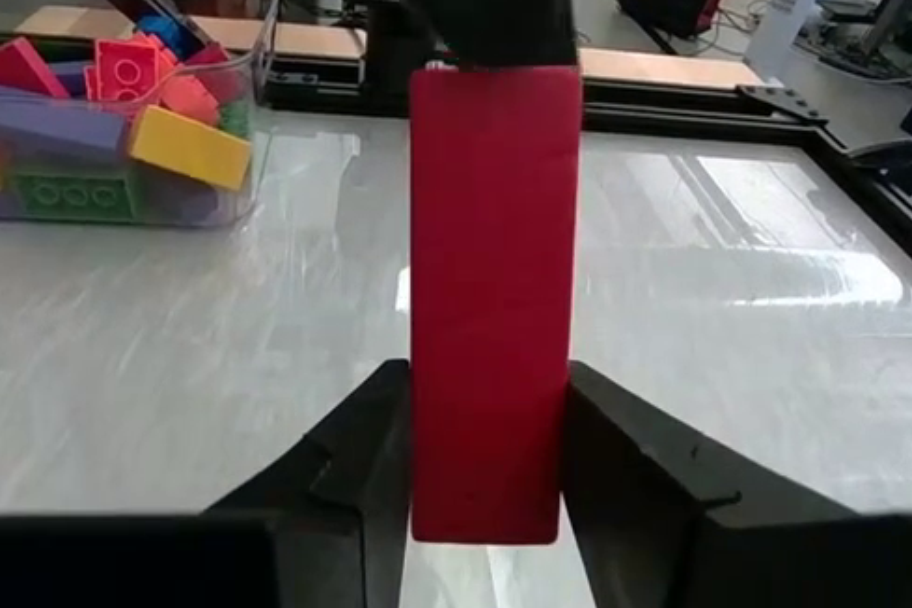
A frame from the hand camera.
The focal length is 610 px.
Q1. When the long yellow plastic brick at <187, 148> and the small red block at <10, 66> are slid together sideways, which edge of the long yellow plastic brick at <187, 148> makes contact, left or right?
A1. left

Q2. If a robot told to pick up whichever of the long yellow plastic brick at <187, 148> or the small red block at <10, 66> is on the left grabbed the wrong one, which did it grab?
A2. the long yellow plastic brick

